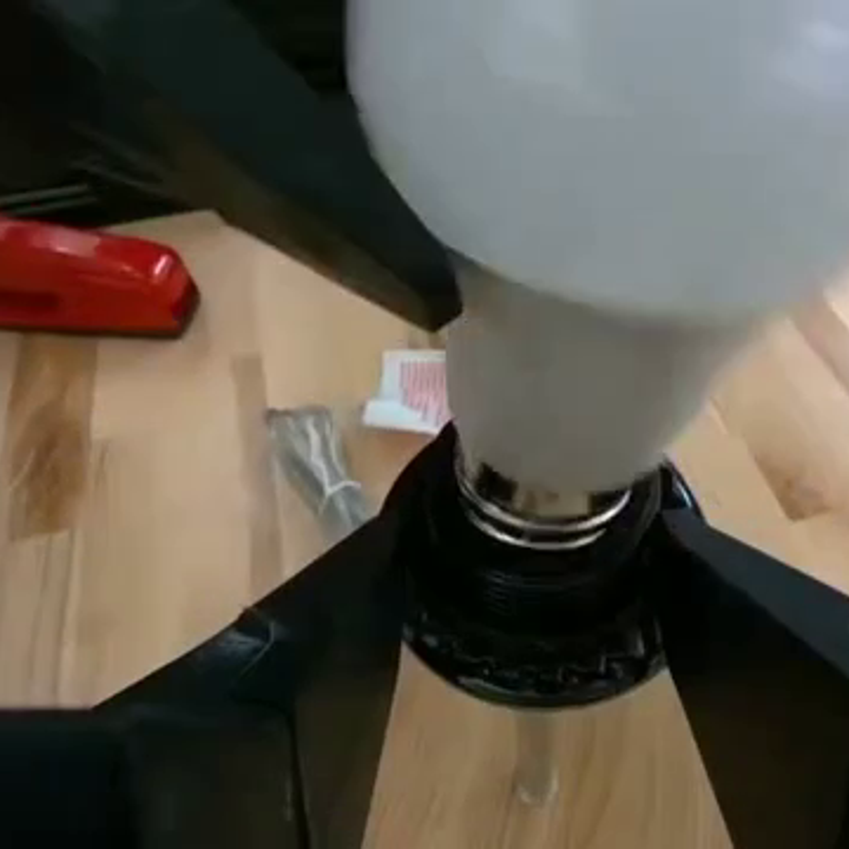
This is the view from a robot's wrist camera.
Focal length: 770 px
How far are the tips of the gripper jaws from the black socket at (536, 600), in centimetres? Just the number. 0.9
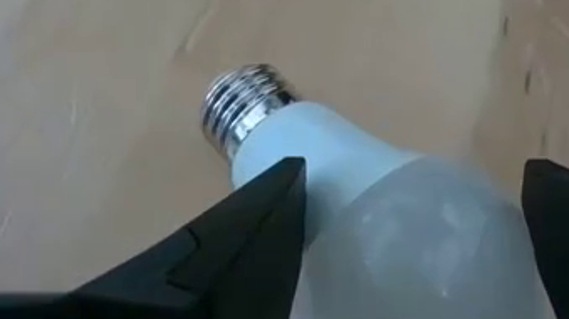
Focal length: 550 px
How far are the tips of the gripper jaws from the white lightbulb at (396, 242), in centimetres? Just the number. 1.3
